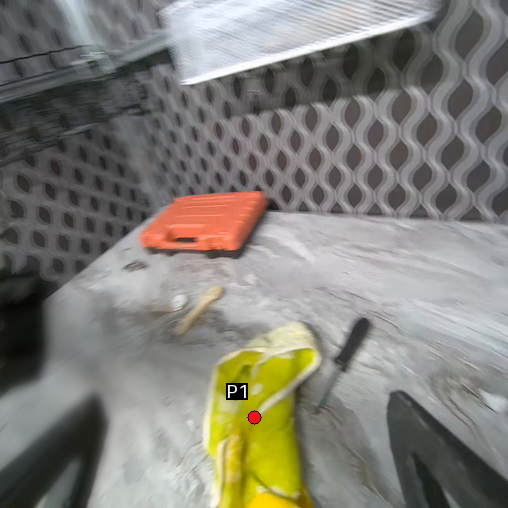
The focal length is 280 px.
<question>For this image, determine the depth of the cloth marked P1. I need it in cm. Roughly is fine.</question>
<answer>30 centimeters.</answer>
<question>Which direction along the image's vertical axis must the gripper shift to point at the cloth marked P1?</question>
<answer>Down.</answer>
